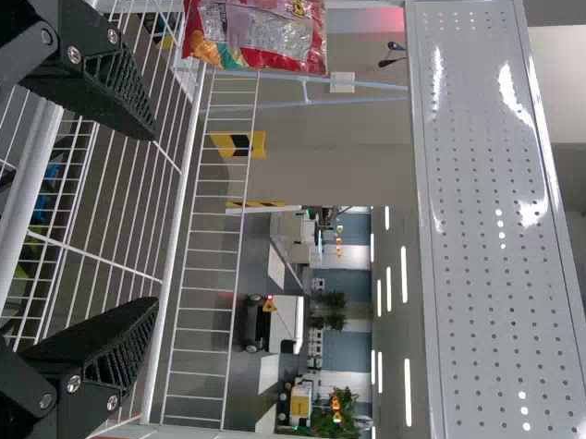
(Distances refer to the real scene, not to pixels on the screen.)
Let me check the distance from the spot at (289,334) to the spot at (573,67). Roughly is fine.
Just about 3.8 m.
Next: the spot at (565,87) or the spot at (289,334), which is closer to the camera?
The spot at (565,87).
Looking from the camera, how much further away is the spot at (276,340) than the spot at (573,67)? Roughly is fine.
About 2.9 m.
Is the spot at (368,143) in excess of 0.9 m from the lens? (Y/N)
Y
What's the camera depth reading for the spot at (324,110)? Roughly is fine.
The camera is 1.7 m from the spot at (324,110).
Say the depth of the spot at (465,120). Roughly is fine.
The camera is 0.5 m from the spot at (465,120).
